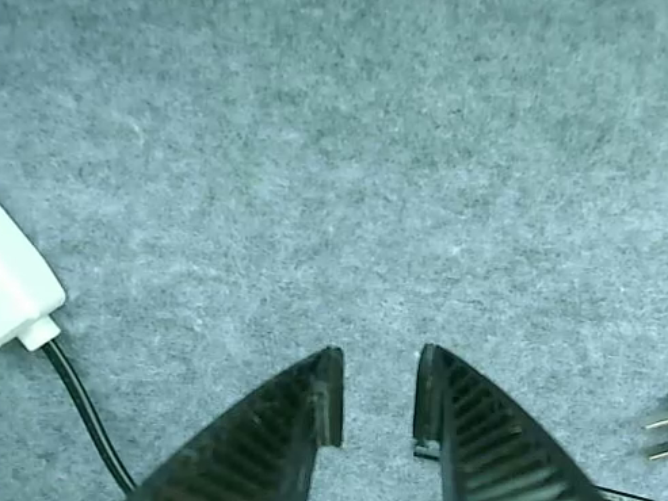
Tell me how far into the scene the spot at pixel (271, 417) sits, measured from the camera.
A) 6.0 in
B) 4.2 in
B
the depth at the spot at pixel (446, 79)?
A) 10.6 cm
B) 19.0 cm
B
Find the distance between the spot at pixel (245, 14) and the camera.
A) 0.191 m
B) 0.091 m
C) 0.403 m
A
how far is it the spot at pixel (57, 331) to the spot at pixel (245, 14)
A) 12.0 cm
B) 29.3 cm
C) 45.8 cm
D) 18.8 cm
A
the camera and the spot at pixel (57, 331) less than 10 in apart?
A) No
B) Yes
B
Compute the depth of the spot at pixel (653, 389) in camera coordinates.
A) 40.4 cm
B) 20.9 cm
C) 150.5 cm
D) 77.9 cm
B
